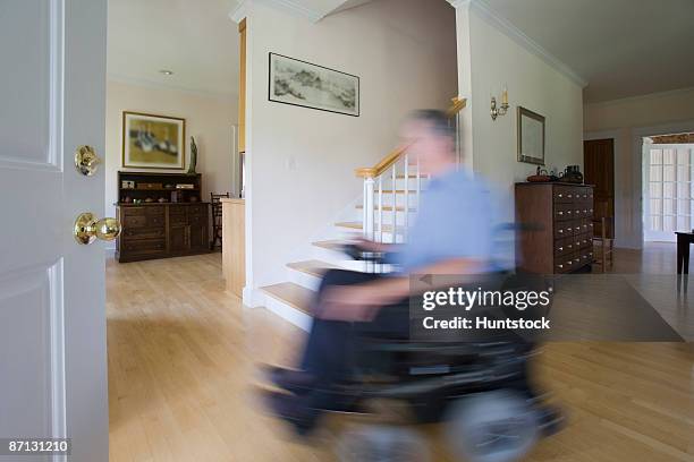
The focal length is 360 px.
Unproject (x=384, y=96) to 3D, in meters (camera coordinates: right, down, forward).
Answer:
(0.45, -1.58, 4.29)

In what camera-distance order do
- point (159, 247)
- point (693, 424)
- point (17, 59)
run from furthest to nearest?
point (159, 247) > point (693, 424) > point (17, 59)

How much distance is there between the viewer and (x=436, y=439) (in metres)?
1.41

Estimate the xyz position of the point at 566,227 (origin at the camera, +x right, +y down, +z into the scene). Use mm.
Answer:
(2379, -43, 3955)

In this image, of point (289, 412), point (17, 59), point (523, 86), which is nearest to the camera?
point (17, 59)

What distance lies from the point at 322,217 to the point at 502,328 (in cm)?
267

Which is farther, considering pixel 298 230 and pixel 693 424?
pixel 298 230

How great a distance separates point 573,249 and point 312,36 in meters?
3.64

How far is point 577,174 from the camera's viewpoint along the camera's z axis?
466 cm

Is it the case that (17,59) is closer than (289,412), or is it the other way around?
(17,59)

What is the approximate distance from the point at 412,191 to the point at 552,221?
4.77 ft

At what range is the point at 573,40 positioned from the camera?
14.1 feet

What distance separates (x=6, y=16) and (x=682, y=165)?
1066 cm

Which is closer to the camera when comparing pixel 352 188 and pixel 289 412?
pixel 289 412

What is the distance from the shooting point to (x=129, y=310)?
3127mm

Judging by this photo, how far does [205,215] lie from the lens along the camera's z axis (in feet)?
20.7

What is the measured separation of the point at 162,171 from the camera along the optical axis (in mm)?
6176

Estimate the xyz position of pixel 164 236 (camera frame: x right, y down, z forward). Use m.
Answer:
(-2.88, 0.08, 5.78)

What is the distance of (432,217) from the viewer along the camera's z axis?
128 cm

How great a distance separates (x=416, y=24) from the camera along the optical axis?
15.3ft

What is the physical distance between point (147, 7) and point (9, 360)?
4.38 meters

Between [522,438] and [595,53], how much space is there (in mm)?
5341

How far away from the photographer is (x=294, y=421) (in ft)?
3.75
